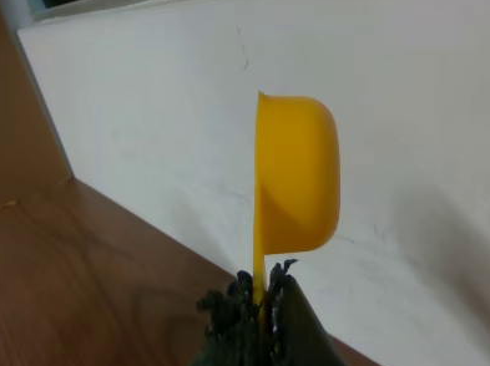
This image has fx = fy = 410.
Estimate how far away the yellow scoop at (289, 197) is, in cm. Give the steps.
Physical size ≈ 2.1 cm
Opposite edges: (256, 197), (338, 199)
Size in pixels = √((338 − 256)² + (199 − 197)²) = 82 px
Distance from the camera = focal length × physical size ÷ size in pixels = 410 × 2.1 ÷ 82 = 10.5 cm
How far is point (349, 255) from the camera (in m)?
0.363
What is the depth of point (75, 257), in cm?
66.3
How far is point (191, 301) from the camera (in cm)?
52.0
